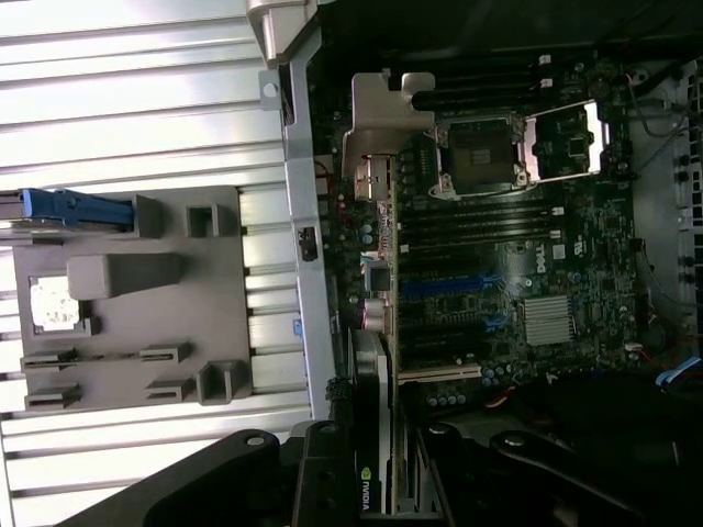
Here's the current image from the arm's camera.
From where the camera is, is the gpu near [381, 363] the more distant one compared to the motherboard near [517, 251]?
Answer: no
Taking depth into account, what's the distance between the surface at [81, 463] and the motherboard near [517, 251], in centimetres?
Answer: about 47.9 centimetres
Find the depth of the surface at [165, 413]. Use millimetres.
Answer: about 428 millimetres
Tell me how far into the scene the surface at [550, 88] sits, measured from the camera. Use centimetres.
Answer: about 38.7 centimetres
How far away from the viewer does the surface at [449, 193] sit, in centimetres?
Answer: about 40.0 centimetres
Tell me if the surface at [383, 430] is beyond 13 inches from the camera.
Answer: no
